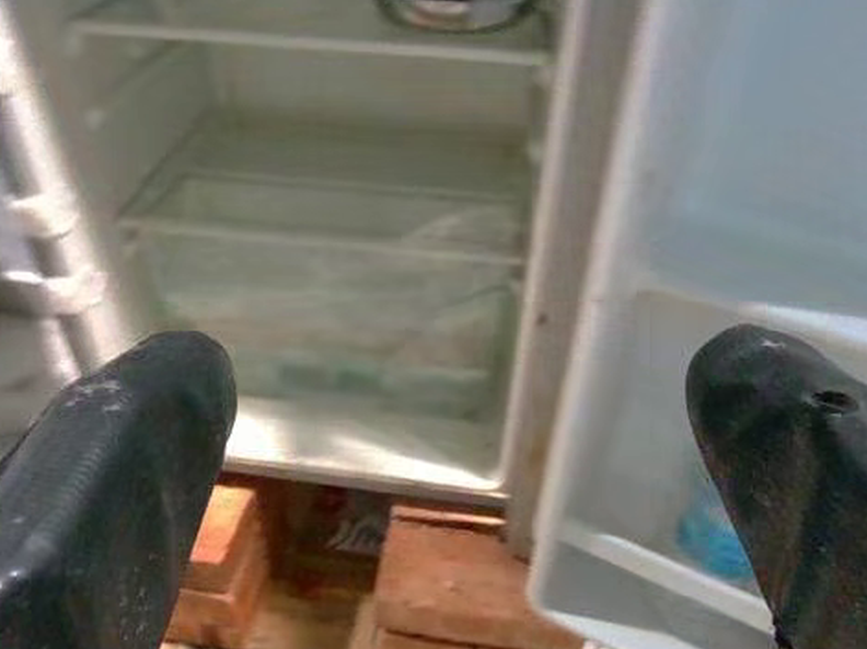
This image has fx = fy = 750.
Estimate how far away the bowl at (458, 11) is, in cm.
56.9
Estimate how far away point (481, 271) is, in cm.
68.4
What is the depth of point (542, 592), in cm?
59.0
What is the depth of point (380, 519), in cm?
97.7
